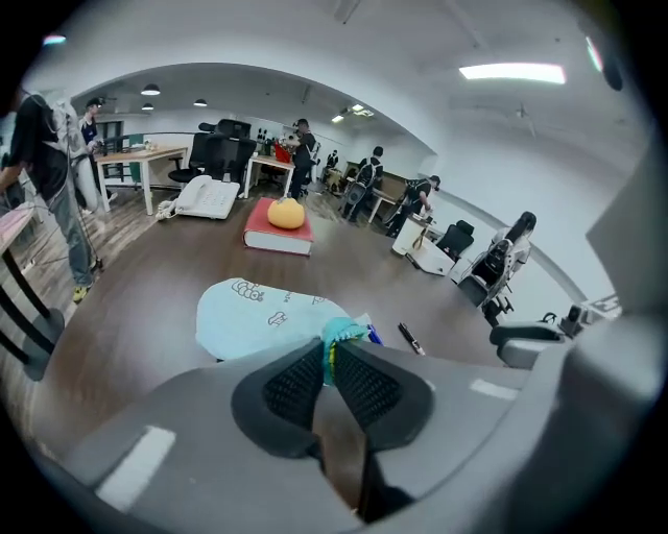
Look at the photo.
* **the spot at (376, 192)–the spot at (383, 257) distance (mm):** 3748
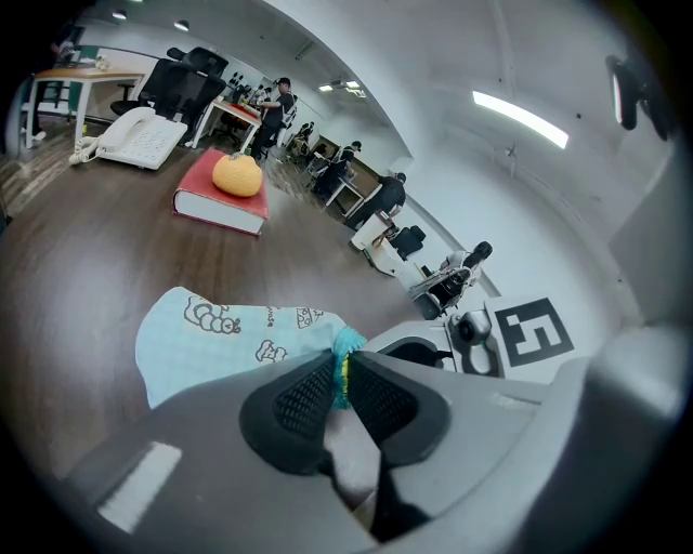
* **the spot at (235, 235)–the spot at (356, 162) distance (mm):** 4757
